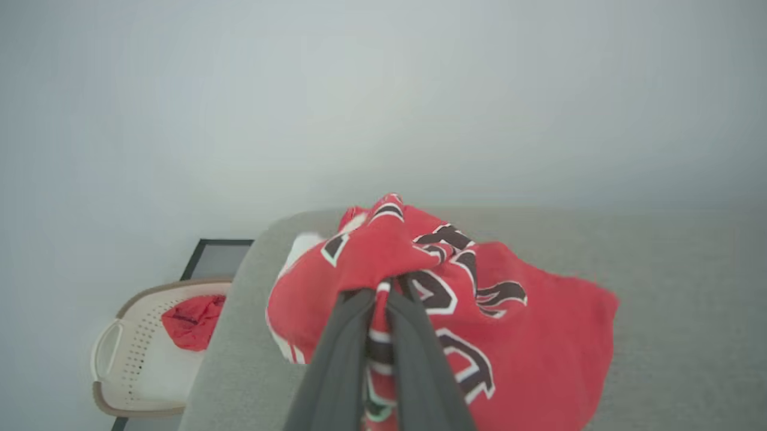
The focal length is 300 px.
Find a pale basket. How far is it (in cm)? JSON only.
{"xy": [108, 353], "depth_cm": 56.0}
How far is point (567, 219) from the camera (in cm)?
35.0
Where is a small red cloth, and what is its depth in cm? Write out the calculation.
Pixel: (191, 319)
Endpoints: (179, 347), (197, 296)
Size in the image = sqrt((197 - 179)**2 + (347 - 296)**2) = 54 px
Real size ~ 10.3 cm
Depth = focal length * real size / size in the image = 300 * 10.3 / 54 = 57.2 cm
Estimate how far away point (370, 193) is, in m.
0.58
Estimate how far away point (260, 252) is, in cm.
37.1
